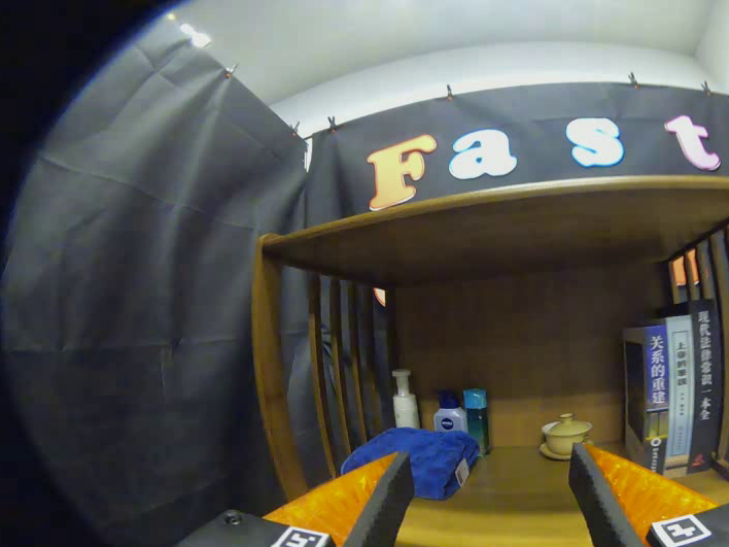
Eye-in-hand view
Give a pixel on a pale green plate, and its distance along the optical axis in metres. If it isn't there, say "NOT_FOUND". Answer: NOT_FOUND
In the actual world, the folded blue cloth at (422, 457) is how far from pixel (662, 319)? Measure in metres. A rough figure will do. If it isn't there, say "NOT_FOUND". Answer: 0.39 metres
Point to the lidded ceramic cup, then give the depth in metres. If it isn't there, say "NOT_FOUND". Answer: (565, 435), 0.39 metres
